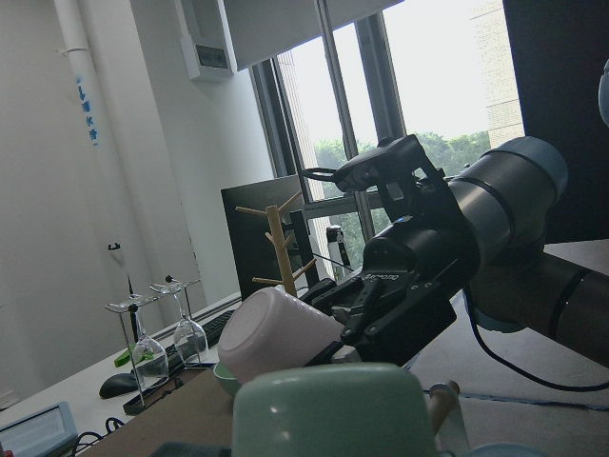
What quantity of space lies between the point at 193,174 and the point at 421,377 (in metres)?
2.215

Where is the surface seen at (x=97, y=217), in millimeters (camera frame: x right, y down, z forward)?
(-1340, -88, 2860)

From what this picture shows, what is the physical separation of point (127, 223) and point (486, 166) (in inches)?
100.60

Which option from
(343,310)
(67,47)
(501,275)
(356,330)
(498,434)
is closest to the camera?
(356,330)

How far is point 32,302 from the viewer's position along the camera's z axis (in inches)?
98.58

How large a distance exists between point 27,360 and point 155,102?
5.251 feet

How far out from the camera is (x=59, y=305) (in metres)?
2.620

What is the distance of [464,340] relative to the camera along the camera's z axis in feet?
2.523

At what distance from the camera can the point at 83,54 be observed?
2.455 meters

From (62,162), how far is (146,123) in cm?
64.4

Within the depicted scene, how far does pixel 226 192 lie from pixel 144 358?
455mm

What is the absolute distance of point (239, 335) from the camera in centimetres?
27.2

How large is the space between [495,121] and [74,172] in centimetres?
257.5

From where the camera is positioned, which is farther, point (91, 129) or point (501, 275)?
point (91, 129)

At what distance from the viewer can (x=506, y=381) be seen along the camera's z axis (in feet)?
2.010

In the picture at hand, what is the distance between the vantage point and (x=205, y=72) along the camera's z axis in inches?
106.81

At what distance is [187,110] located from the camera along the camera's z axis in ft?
8.690

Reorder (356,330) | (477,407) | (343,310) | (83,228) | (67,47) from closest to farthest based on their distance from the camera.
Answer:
(356,330), (343,310), (477,407), (67,47), (83,228)

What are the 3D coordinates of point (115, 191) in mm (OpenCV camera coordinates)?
(-1106, -229, 2587)

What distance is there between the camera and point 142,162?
2571 millimetres

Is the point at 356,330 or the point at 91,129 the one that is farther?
the point at 91,129

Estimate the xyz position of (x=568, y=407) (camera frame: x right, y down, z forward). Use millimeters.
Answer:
(313, 210, 523)

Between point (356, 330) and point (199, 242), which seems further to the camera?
point (199, 242)
